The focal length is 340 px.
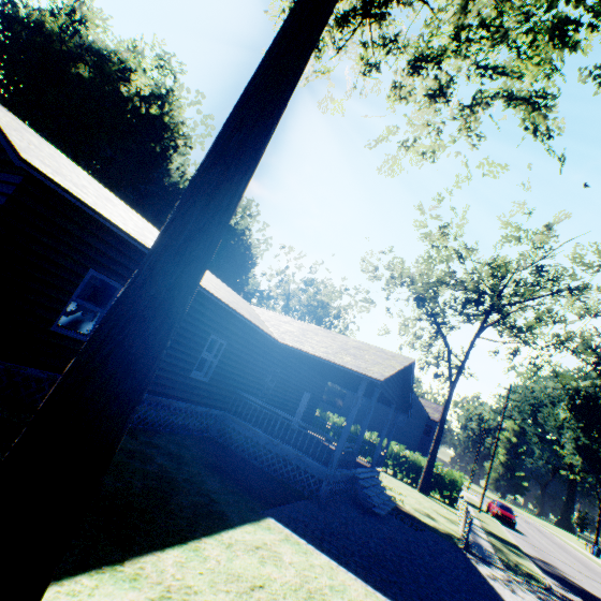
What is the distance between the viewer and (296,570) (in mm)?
6708

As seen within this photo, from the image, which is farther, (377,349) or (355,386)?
(355,386)

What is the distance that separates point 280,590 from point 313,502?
19.9ft

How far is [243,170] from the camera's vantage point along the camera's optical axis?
3856 mm

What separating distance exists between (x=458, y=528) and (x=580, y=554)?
99.5 feet

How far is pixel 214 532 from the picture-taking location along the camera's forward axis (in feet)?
21.9

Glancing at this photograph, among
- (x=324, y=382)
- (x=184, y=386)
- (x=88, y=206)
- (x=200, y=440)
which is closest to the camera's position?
(x=88, y=206)

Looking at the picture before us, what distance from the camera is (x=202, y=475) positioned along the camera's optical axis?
930cm

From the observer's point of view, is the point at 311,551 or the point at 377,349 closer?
the point at 311,551

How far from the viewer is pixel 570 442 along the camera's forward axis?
55.4 meters

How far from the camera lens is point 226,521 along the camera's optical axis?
291 inches

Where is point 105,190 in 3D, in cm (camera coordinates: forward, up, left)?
(1235, 403, 712)

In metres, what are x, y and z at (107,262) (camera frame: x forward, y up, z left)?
(8.38, 0.95, 4.73)

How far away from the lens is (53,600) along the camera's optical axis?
374 cm

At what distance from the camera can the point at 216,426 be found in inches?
554

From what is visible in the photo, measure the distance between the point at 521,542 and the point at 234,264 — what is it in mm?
40712

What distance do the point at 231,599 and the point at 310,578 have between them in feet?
7.19

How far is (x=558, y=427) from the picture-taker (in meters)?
62.4

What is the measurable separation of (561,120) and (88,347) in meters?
12.7

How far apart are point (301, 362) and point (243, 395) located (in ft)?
15.2

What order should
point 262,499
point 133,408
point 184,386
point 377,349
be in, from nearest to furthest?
point 133,408
point 262,499
point 184,386
point 377,349

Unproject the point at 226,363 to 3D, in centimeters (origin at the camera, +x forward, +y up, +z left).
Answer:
(1353, -243, 288)
